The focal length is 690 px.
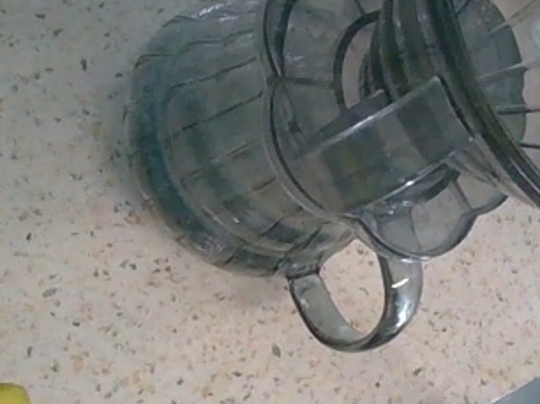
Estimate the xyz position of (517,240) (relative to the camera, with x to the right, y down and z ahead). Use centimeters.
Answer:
(13.2, 2.1, 35.2)

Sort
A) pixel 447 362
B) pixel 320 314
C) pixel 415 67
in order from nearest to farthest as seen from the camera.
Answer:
pixel 415 67 → pixel 320 314 → pixel 447 362

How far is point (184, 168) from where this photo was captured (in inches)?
9.02

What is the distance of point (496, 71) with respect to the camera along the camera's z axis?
19.0cm

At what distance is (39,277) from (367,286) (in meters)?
0.136

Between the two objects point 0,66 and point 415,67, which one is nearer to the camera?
point 415,67

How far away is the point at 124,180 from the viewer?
26.2 centimetres

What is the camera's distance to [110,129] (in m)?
0.261

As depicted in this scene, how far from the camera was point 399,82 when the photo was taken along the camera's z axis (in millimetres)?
126

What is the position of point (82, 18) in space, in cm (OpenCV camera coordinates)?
(-6.9, -6.8, 26.2)

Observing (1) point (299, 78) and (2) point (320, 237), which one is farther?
(2) point (320, 237)

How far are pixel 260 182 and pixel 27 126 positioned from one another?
9.2 cm

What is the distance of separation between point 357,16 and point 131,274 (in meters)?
0.127

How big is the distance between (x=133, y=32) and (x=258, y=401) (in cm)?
15.1

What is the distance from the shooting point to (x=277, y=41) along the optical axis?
0.589 ft

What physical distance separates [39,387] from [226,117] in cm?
11.1

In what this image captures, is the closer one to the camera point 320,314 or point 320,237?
point 320,237

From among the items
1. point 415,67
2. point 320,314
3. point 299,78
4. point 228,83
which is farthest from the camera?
point 320,314

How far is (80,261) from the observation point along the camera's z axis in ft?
0.823

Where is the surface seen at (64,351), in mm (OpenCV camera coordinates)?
(-68, 50, 245)

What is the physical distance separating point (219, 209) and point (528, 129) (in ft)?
0.330

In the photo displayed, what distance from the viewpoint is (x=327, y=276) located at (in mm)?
296

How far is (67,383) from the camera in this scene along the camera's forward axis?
9.61 inches
